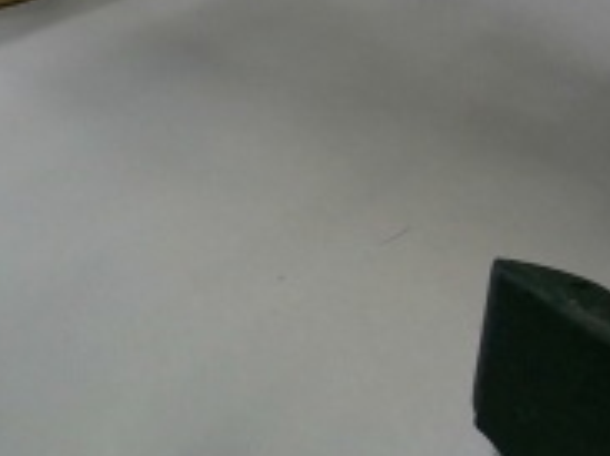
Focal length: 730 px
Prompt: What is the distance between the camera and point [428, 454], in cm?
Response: Around 18.8 centimetres.

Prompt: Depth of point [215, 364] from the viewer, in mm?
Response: About 189 millimetres from the camera.

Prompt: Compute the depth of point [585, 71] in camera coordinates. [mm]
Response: The camera is 349 millimetres from point [585, 71].

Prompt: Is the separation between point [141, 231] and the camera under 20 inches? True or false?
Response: true

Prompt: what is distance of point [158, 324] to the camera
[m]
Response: Roughly 0.193 metres.

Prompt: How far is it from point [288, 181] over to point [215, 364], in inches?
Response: Best guess: 3.2 inches.

